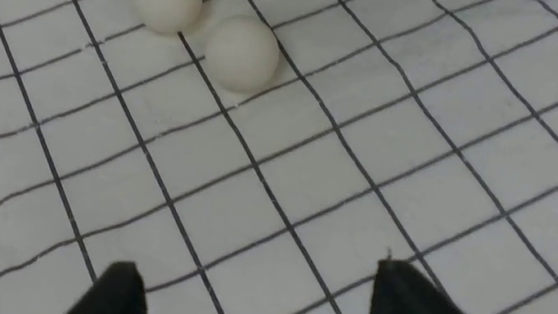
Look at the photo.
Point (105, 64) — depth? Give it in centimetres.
around 42.2 centimetres
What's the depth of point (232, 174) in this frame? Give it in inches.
around 15.1 inches
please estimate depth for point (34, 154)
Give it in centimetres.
around 39.1 centimetres
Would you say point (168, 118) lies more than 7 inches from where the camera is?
yes
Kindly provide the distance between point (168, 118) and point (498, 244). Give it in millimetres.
around 181 millimetres
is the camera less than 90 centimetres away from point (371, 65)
yes
